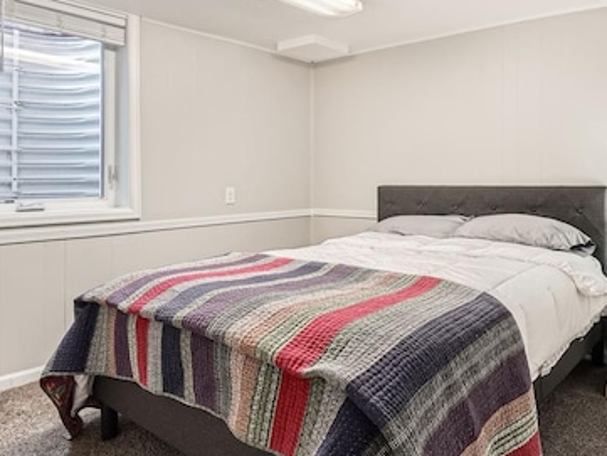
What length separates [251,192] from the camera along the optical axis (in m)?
4.22

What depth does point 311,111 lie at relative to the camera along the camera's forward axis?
15.1 ft

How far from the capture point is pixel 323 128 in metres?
4.55

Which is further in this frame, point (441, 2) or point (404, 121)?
point (404, 121)

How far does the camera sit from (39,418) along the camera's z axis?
2.78m

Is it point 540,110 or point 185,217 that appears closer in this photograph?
point 540,110

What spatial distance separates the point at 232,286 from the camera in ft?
6.88

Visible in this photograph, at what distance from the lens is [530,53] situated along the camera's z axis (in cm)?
315

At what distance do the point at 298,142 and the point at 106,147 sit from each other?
161 cm

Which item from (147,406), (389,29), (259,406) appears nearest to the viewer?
(259,406)

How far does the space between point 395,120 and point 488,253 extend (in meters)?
1.72

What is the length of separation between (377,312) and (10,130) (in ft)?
8.46

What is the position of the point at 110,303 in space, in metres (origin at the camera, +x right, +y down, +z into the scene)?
(-0.76, 0.29, 2.22)

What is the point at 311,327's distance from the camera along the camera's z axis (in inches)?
62.8

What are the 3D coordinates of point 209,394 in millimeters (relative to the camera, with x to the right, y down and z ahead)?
(-298, 544, 1806)

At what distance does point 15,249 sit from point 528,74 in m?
3.33

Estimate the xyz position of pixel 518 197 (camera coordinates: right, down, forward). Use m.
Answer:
(1.44, -0.20, 3.20)

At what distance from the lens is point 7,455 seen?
8.00 ft

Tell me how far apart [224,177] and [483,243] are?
2080 mm

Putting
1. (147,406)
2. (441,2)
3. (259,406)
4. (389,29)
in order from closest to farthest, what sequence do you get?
1. (259,406)
2. (147,406)
3. (441,2)
4. (389,29)

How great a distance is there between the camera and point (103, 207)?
3576 mm

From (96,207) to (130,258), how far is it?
0.40m

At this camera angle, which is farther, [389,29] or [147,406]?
[389,29]
